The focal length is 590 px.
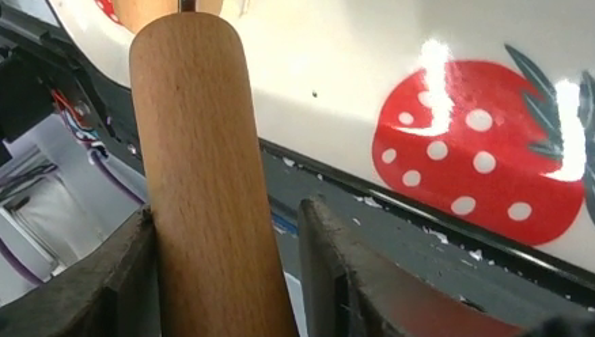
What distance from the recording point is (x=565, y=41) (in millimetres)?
139

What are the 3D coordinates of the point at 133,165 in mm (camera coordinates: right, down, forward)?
(-141, -3, 492)

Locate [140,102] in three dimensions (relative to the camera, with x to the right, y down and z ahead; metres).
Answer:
(-0.035, -0.015, 0.128)

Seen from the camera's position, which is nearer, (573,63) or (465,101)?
(573,63)

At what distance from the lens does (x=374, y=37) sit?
0.595 feet

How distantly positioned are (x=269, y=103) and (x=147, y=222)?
0.469 feet

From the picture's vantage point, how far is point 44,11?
0.41m

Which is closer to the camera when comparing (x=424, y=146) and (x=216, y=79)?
(x=216, y=79)

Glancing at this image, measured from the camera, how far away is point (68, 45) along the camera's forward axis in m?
0.43

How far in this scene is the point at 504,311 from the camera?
0.794 feet

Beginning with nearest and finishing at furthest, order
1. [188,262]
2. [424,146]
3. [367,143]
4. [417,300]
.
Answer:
1. [417,300]
2. [188,262]
3. [424,146]
4. [367,143]

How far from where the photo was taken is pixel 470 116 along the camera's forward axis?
7.00 inches

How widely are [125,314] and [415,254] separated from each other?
193mm

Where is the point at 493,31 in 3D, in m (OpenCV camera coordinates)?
(0.049, -0.034, 0.150)

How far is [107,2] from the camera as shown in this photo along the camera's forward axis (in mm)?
302

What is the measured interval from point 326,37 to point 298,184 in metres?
0.11

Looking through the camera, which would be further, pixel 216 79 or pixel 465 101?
pixel 465 101

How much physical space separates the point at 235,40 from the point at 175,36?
1.5 cm

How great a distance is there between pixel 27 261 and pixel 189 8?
897 mm

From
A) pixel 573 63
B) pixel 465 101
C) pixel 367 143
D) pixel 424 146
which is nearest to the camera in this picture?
pixel 573 63

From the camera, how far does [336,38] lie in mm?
194

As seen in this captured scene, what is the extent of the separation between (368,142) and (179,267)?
0.12 metres

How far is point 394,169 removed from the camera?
0.22 m
